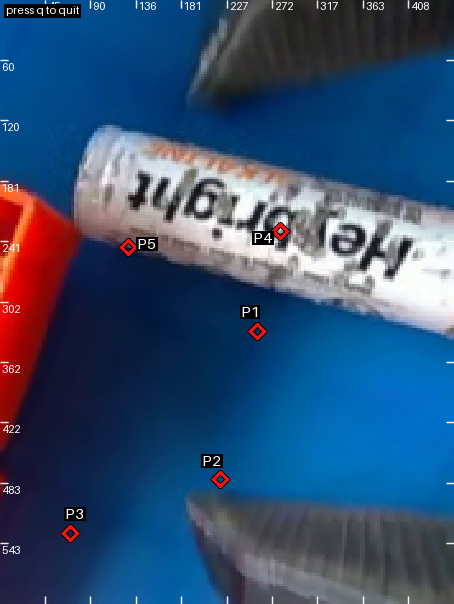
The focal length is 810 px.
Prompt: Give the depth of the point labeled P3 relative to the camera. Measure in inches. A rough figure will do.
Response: 4 inches

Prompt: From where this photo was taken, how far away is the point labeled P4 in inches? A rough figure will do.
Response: 4 inches

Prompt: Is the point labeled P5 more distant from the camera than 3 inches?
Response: Yes

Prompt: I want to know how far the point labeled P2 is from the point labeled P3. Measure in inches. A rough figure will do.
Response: 1 inch

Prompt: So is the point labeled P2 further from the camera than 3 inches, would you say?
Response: Yes

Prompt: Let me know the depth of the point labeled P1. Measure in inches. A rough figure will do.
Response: 4 inches

